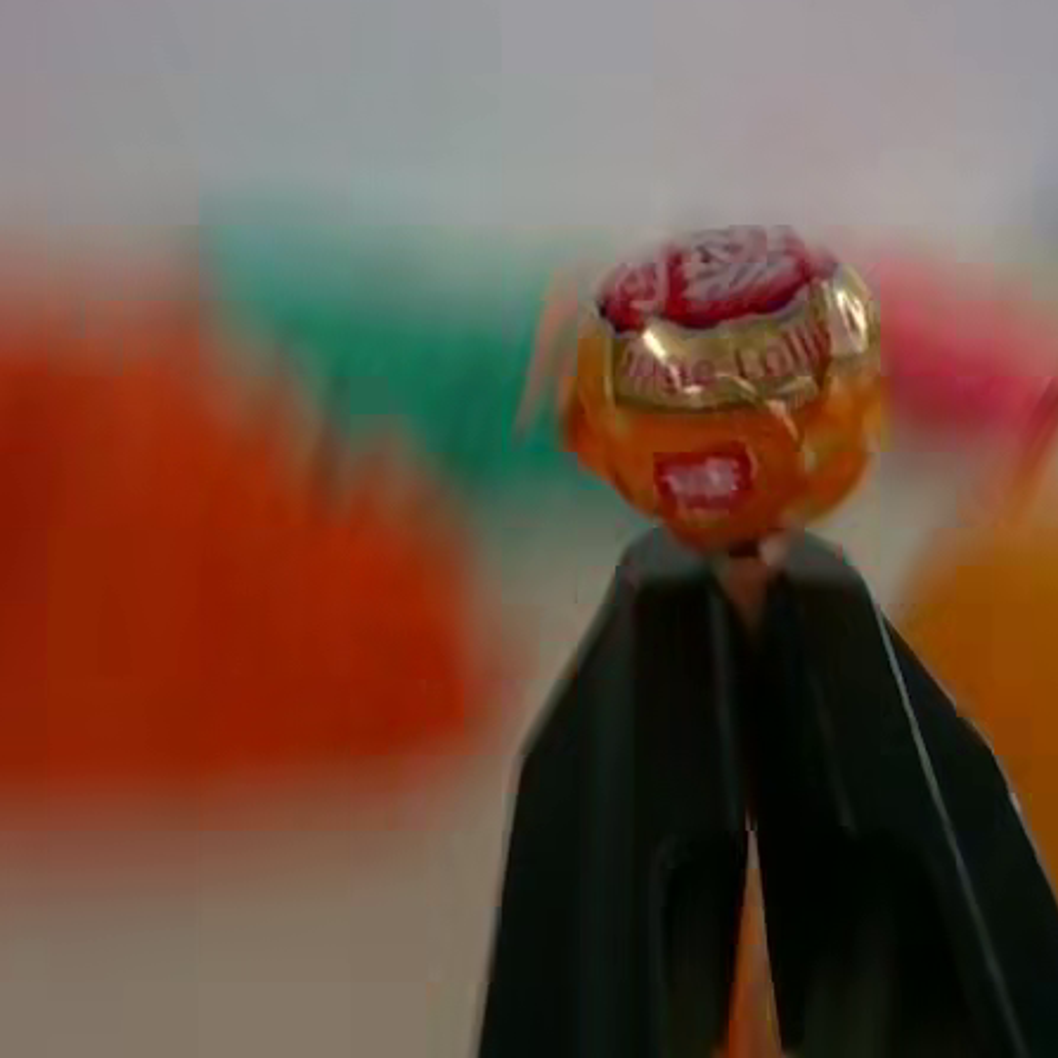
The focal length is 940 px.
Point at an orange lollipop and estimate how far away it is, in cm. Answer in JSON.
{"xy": [723, 384], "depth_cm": 7.4}
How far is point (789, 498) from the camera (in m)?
0.08
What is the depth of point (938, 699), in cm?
6.9
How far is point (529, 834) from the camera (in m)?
0.06
